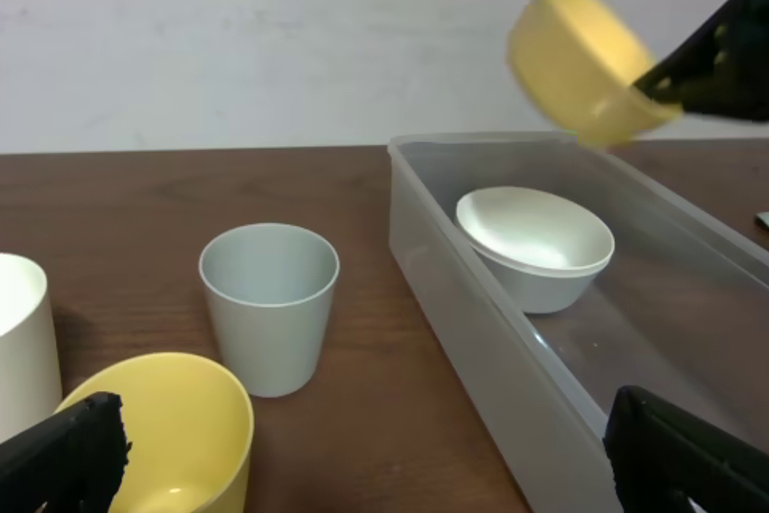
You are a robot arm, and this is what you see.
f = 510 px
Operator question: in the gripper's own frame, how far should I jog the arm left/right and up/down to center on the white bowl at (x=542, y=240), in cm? To line the gripper up with the white bowl at (x=542, y=240) in its own frame, it should move 15.4 centimetres to the right and 11.6 centimetres down.
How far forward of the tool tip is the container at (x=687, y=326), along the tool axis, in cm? Roughly 21.3 centimetres ahead of the tips.
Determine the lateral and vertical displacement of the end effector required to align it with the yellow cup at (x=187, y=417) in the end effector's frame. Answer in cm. It's 7.7 centimetres to the left and 10.5 centimetres down.
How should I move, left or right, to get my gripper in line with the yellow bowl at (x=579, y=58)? Confirmed: right.
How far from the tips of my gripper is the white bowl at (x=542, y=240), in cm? roughly 36.0 centimetres
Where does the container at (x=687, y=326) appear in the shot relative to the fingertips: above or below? The container at (x=687, y=326) appears above the fingertips in the shot.
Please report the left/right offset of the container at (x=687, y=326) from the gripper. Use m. Best guess: 0.228 metres to the right.
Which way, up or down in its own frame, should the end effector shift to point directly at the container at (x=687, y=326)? To aim directly at the container at (x=687, y=326), the end effector must shift, in its own frame, down.
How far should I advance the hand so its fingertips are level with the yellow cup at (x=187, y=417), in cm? Roughly 10.1 centimetres.
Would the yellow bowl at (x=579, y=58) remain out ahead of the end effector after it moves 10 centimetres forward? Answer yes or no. Yes.
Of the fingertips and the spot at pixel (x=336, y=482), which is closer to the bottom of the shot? The spot at pixel (x=336, y=482) is closer to the bottom edge than the fingertips.
